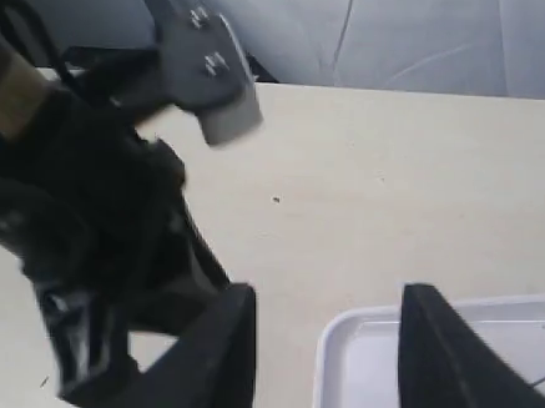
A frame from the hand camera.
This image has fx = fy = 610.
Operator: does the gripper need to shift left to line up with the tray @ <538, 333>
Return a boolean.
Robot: false
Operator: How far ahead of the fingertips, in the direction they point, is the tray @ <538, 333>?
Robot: 0.257 m or so.
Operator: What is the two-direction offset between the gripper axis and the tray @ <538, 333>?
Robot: You'd move 0.146 m to the right and 0.188 m down.
